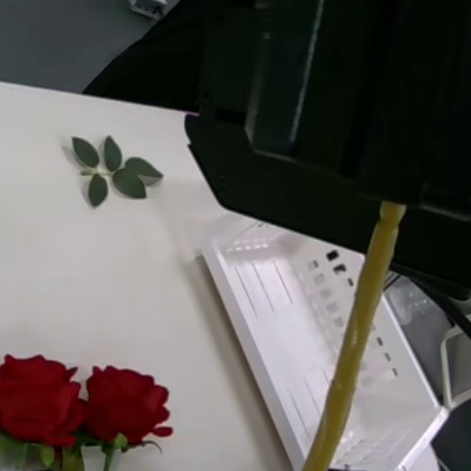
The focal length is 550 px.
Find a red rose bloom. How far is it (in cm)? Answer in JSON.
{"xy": [39, 399], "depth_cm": 40.8}
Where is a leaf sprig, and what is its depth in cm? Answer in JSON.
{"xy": [133, 178], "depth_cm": 71.3}
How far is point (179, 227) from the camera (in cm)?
73.9
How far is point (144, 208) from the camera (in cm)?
70.7
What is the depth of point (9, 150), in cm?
58.9
